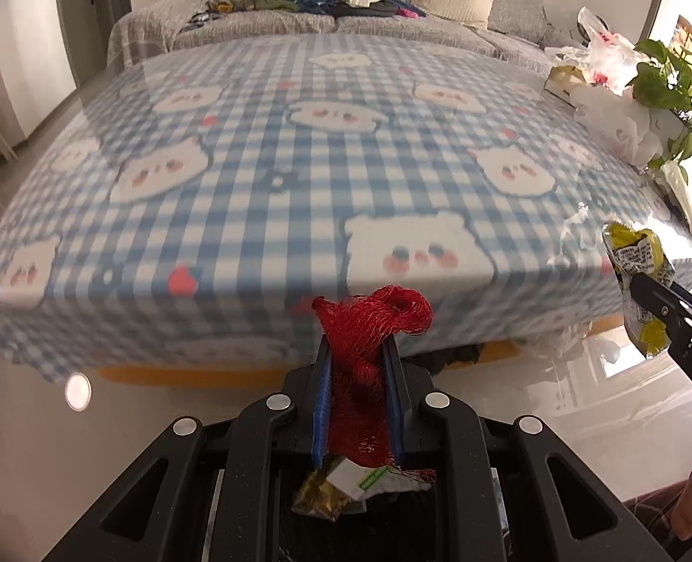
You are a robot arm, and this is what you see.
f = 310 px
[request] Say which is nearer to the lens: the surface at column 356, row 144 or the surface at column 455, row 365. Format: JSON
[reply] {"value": "surface at column 356, row 144"}
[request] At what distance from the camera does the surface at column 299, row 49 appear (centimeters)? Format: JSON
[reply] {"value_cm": 41.3}
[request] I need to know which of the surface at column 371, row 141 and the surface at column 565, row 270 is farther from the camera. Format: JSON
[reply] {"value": "surface at column 371, row 141"}
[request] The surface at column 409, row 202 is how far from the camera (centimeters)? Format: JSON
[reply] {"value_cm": 21.7}
